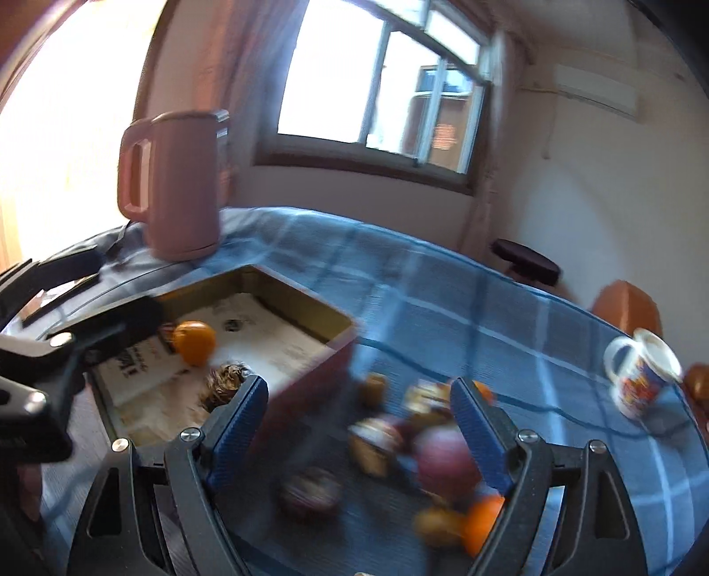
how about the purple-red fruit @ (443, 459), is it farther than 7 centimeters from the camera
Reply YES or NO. YES
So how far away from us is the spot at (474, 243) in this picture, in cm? Looks like 216.7 centimeters.
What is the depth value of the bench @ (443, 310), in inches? 12.8 inches.
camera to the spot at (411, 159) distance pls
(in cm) 156.0 centimeters from the camera.
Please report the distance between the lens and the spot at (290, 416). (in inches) I'd say 6.6 inches.
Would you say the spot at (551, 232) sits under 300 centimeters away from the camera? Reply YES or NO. YES
